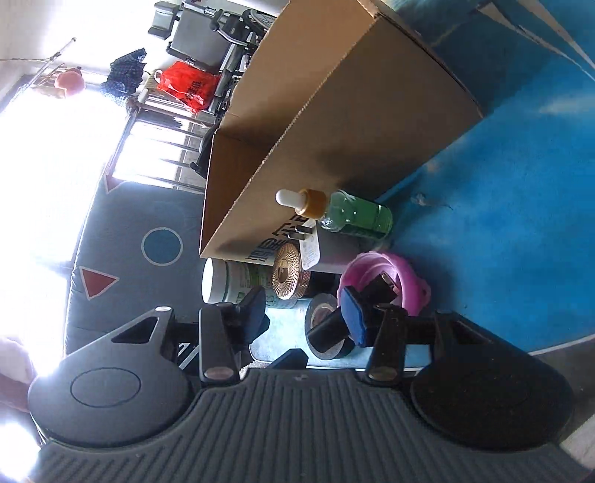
Operator: Depth estimate for the spot at [137, 82], please.
Robot: 131 centimeters
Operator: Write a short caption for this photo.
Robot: A black gripper reaches toward small items beside an open cardboard box on a blue surface.
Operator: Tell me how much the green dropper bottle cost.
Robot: The photo doesn't show what the bottle cost, so I can't tell.
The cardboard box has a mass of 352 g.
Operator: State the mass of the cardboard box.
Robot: 352 g
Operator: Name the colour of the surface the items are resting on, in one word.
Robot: Blue
